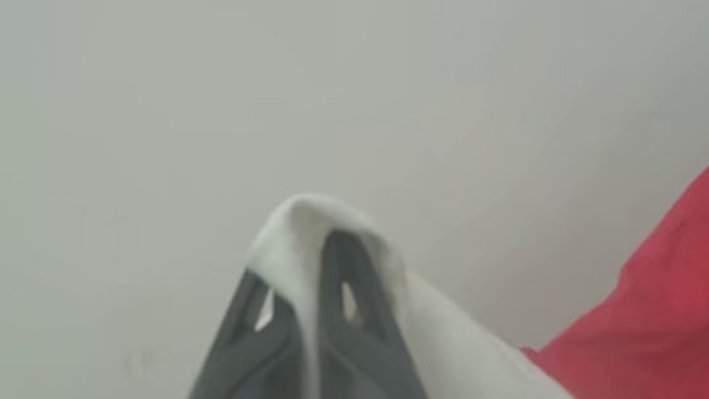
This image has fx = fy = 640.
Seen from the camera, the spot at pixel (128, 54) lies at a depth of 39 centimetres.
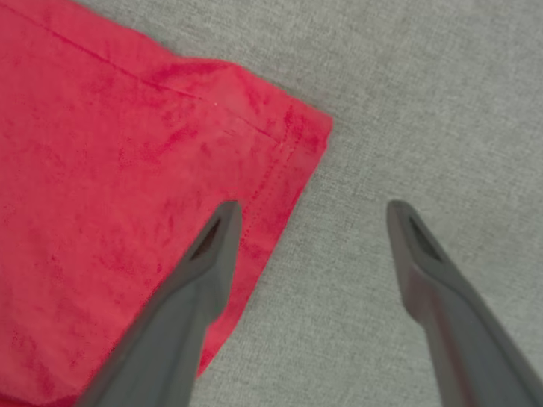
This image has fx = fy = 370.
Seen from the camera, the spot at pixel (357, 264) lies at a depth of 16 centimetres.
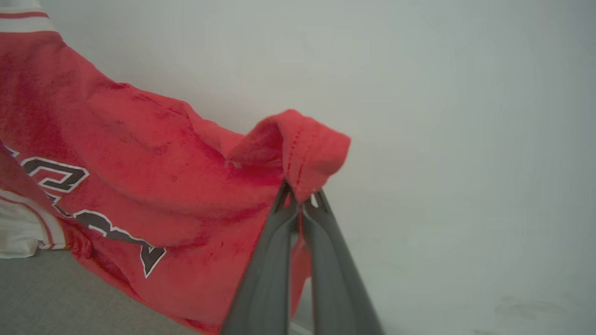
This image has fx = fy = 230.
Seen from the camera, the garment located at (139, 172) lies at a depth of 21 centimetres.
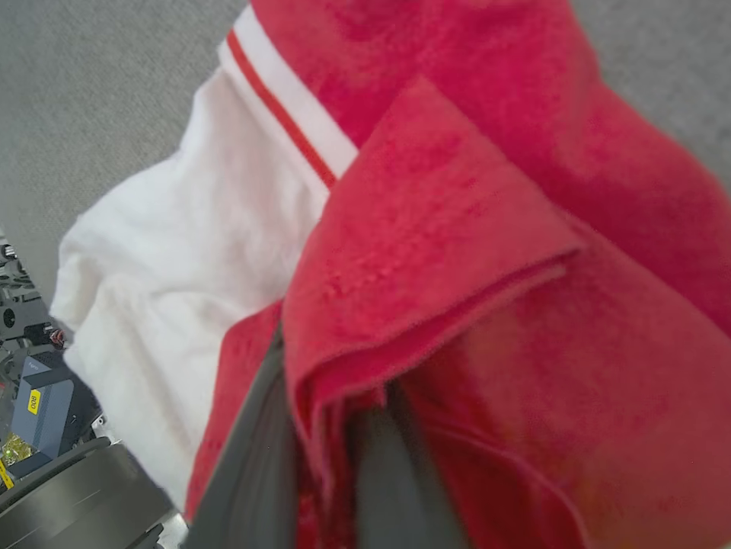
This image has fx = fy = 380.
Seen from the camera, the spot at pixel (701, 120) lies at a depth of 8 centimetres.
